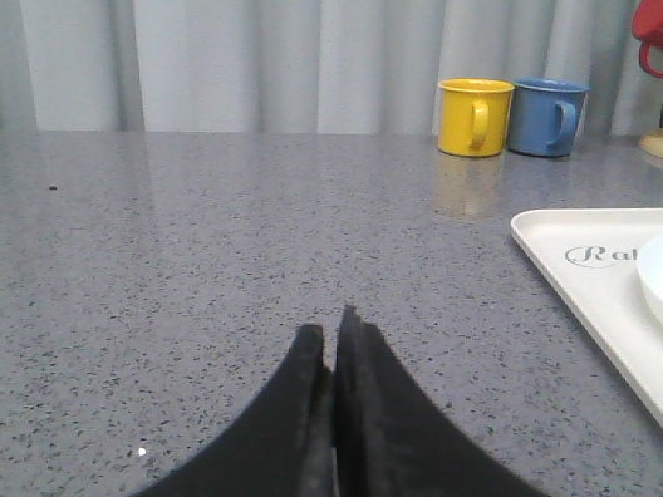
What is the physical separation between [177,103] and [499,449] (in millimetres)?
566

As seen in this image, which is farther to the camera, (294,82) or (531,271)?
(294,82)

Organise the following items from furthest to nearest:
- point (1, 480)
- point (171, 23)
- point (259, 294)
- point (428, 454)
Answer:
point (171, 23) → point (259, 294) → point (1, 480) → point (428, 454)

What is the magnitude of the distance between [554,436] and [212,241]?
9.80 inches

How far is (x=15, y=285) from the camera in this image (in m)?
0.350

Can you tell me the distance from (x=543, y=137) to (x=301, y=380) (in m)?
0.562

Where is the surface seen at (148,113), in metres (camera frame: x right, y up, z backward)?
(-0.205, 0.152, -0.693)

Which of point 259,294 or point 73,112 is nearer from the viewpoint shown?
point 259,294

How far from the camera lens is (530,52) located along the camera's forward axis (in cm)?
69.1

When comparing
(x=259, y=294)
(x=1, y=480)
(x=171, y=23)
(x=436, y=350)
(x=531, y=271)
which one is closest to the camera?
(x=1, y=480)

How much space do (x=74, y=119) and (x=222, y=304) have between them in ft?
1.519

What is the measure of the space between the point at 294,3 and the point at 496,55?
0.232 metres

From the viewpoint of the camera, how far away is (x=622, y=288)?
0.347 metres

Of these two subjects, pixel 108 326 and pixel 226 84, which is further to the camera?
pixel 226 84

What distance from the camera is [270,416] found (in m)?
0.086

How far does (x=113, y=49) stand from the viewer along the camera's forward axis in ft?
2.210

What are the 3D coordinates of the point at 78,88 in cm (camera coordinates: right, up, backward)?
(-27.7, 17.6, -67.9)

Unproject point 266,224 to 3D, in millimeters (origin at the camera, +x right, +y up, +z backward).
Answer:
(-46, 17, -438)

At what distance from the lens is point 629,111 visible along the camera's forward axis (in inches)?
27.91

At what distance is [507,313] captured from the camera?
1.059 ft

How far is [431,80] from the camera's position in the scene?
697 millimetres

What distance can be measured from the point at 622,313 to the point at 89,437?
25.8 centimetres

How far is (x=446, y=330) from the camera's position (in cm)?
30.7
